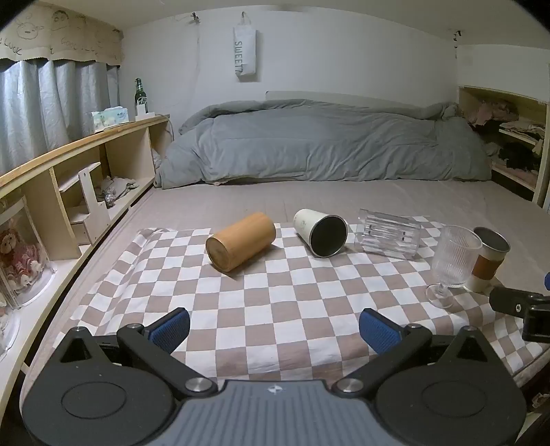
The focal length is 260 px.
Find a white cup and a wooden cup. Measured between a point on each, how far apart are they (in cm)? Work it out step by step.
White cup: at (323, 233), depth ≈ 47.8 cm
Wooden cup: at (239, 242), depth ≈ 43.7 cm
Gap in the image plane ≈ 15.3 cm
Depth gap = 47.8 - 43.7 = 4.1 cm
Straight-line distance = sqrt(gap in the image plane^2 + depth gap^2) = sqrt(15.3^2 + 4.1^2) = 15.8 cm
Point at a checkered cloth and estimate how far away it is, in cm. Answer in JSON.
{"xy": [281, 318], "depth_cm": 36.1}
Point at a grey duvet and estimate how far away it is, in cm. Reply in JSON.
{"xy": [295, 138], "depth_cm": 109.7}
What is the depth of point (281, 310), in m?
0.37
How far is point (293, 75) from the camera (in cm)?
120.8
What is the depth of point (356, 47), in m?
1.12
